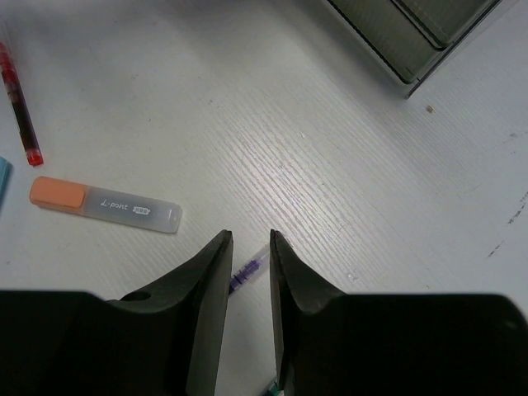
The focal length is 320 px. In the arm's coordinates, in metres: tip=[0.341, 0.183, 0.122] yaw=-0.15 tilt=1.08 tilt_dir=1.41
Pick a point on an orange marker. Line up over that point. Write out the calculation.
Orange marker: at (105, 208)
Where the gripper would land: (254, 250)
Gap right in the picture ≈ -0.115 m
Gap up in the picture ≈ 0.030 m
Picture right, in the arm's axes = (cos(yaw), sin(yaw)) = (cos(-0.15), sin(-0.15)) = (0.989, -0.149)
Picture up, in the arm's axes = (-sin(yaw), cos(yaw)) = (0.149, 0.989)
Move = gap right × picture right + gap up × picture up = -0.115 × (0.989, -0.149) + 0.030 × (0.149, 0.989) = (-0.109, 0.047) m
Goal = tip + move = (0.341, 0.183) + (-0.109, 0.047) = (0.232, 0.230) m
Distance to move = √((-0.109)² + 0.047²) = 0.119 m
Lined up before moving (within 0.02 m)? 0.119 ≥ 0.02, so no
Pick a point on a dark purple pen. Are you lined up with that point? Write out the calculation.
Dark purple pen: at (247, 271)
Where the gripper would land: (254, 250)
Gap right in the picture ≈ -0.005 m
Gap up in the picture ≈ -0.016 m
Picture right, in the arm's axes = (cos(yaw), sin(yaw)) = (cos(-0.15), sin(-0.15)) = (0.989, -0.149)
Picture up, in the arm's axes = (-sin(yaw), cos(yaw)) = (0.149, 0.989)
Move = gap right × picture right + gap up × picture up = -0.005 × (0.989, -0.149) + (-0.016) × (0.149, 0.989) = (-0.007, -0.015) m
Goal = tip + move = (0.341, 0.183) + (-0.007, -0.015) = (0.334, 0.168) m
Distance to move = √((-0.007)² + (-0.015)²) = 0.017 m
Lined up (within 0.02 m)? 0.017 < 0.02, so yes
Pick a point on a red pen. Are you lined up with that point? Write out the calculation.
Red pen: at (20, 103)
Where the gripper would land: (254, 250)
Gap right in the picture ≈ -0.198 m
Gap up in the picture ≈ 0.119 m
Picture right, in the arm's axes = (cos(yaw), sin(yaw)) = (cos(-0.15), sin(-0.15)) = (0.989, -0.149)
Picture up, in the arm's axes = (-sin(yaw), cos(yaw)) = (0.149, 0.989)
Move = gap right × picture right + gap up × picture up = -0.198 × (0.989, -0.149) + 0.119 × (0.149, 0.989) = (-0.178, 0.147) m
Goal = tip + move = (0.341, 0.183) + (-0.178, 0.147) = (0.163, 0.330) m
Distance to move = √((-0.178)² + 0.147²) = 0.231 m
Lined up (within 0.02 m)? 0.231 ≥ 0.02, so no
